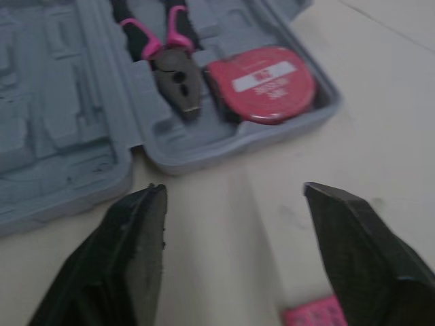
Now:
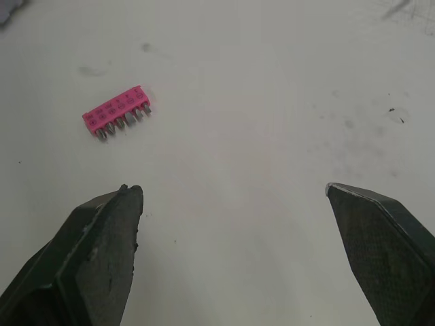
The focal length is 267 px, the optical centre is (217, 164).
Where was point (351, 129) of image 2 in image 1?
out of view
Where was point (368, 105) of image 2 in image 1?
out of view
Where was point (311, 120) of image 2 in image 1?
out of view
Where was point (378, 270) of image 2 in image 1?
on the gripper
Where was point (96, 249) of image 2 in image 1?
on the gripper
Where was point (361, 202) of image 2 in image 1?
on the gripper
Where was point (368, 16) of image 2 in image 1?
out of view
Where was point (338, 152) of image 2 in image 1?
out of view
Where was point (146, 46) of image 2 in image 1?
[381, 200]
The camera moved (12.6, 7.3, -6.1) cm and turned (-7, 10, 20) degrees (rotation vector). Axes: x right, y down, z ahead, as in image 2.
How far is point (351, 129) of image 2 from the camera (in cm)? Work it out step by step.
Same point in image 1: out of view, so can't triangulate
Depth by eye ≈ 20.5 cm
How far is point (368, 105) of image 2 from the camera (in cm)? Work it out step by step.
Same point in image 1: out of view, so can't triangulate
Depth by eye ≈ 21.4 cm
